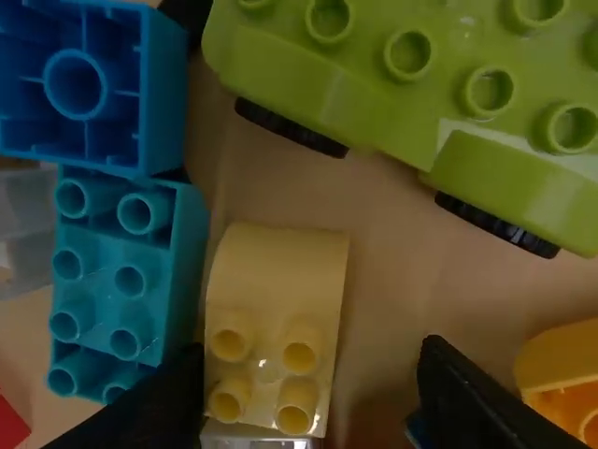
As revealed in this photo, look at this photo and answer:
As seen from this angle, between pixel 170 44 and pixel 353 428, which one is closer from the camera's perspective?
pixel 170 44

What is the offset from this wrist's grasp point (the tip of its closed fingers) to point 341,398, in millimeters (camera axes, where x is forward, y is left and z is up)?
(16, -10, -17)

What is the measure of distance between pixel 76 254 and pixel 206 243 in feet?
0.107

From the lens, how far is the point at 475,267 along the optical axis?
96 mm

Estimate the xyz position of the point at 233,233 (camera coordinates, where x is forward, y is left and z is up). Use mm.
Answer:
(96, 19, -1)

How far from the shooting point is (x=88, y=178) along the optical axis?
86 mm

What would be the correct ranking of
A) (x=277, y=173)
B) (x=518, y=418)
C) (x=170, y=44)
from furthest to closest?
1. (x=277, y=173)
2. (x=170, y=44)
3. (x=518, y=418)

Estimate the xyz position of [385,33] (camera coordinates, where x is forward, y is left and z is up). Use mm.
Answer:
(71, -15, 38)

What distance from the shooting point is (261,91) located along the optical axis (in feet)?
0.222

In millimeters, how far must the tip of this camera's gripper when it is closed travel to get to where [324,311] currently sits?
19

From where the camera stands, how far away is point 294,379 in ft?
0.286

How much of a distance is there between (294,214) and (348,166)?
0.020 metres

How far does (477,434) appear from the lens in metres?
0.061

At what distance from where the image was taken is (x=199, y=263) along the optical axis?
4.12 inches

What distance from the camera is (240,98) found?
0.251 feet

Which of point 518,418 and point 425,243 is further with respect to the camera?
point 425,243

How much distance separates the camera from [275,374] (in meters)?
0.087

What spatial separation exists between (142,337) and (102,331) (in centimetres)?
1.4

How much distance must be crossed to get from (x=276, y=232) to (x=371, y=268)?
2.8cm

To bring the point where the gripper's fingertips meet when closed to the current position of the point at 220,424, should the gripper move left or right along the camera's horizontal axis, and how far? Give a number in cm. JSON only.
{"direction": "left", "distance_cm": 2.5}

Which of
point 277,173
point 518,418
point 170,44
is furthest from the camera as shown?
point 277,173

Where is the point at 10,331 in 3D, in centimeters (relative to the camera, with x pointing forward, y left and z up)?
(12.7, 10.4, -3.6)

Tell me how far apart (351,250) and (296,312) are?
26 millimetres

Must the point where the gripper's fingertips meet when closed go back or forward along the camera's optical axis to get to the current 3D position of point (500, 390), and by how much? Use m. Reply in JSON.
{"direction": "back", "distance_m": 0.029}

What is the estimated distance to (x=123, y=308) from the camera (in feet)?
0.306

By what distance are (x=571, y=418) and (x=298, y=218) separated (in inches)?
3.13
